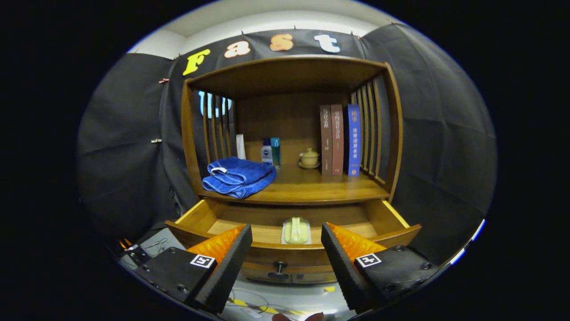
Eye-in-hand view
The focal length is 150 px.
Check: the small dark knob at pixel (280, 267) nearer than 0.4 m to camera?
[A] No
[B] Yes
B

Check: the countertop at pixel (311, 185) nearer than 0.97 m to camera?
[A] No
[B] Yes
B

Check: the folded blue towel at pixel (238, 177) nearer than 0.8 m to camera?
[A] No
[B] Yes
B

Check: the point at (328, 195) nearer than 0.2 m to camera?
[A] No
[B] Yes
A

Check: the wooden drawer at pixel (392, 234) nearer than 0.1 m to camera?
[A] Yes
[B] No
B

